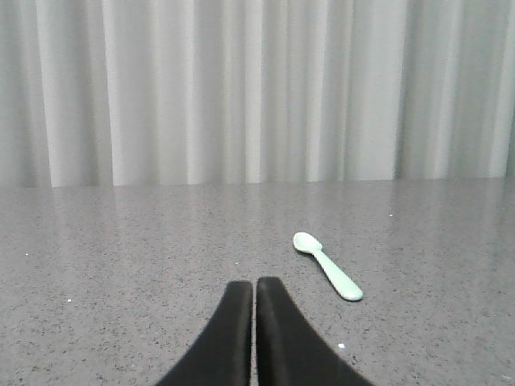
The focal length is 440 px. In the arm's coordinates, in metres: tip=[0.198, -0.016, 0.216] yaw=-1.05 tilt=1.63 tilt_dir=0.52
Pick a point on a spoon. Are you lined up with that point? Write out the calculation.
Spoon: pixel (303, 242)
Going straight down, the gripper lands: below the image
Error right in the image ≈ 0.072 m
Error up in the image ≈ 0.386 m
Image right, in the arm's axes = (cos(yaw), sin(yaw)) = (cos(-1.05), sin(-1.05)) = (0.498, -0.867)
Image up, in the arm's axes = (-sin(yaw), cos(yaw)) = (0.867, 0.498)
Move = error right × image right + error up × image up = 0.072 × (0.498, -0.867) + 0.386 × (0.867, 0.498) = (0.371, 0.130) m
Target = tip + move = (0.198, -0.016) + (0.371, 0.130) = (0.569, 0.114) m
Distance to move = √(0.371² + 0.130²) = 0.393 m
Lined up (within 0.02 m)? 0.393 ≥ 0.02, so no
